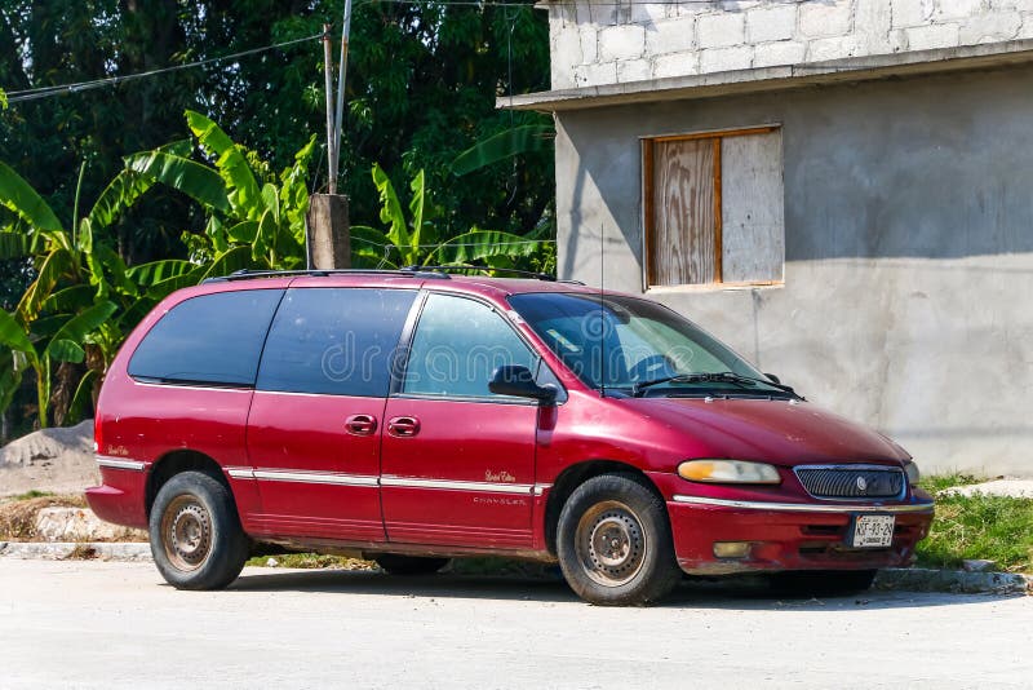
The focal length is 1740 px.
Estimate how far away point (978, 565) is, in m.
10.24
